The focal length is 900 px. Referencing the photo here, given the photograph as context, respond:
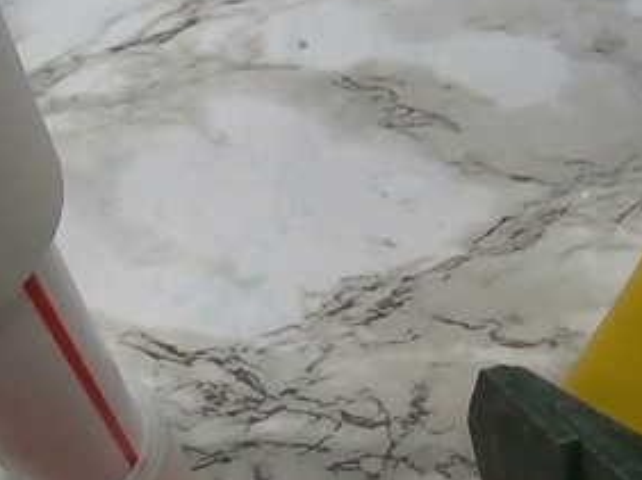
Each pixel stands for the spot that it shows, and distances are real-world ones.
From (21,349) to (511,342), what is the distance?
144 millimetres

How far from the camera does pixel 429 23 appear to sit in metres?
0.286

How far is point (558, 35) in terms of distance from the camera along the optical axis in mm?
280

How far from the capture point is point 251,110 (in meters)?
0.271

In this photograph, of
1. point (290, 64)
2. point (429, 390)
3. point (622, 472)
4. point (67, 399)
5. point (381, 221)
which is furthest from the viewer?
point (290, 64)

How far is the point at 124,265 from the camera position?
0.241 m

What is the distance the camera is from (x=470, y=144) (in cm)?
25.8

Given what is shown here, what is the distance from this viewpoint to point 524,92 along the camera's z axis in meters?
0.268

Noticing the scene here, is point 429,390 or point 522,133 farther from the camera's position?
point 522,133

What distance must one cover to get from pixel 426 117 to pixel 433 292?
59 mm

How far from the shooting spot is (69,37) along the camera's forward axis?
0.964 feet

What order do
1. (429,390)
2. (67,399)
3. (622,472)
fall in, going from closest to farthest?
(622,472) → (67,399) → (429,390)

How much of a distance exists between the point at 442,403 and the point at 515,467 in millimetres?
83

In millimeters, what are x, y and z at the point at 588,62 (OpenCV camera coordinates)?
(79, -52, 273)

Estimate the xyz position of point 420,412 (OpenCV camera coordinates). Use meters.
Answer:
(0.023, 0.041, 0.212)

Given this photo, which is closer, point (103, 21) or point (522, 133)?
point (522, 133)

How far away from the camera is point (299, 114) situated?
0.880ft

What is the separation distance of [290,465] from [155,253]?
0.235 ft

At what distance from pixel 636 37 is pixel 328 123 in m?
0.097

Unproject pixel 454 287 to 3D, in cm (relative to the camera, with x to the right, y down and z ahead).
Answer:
(3.4, 1.2, 23.1)

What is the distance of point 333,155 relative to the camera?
0.847ft

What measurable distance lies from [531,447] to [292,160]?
0.150m

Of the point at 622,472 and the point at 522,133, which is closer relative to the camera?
the point at 622,472
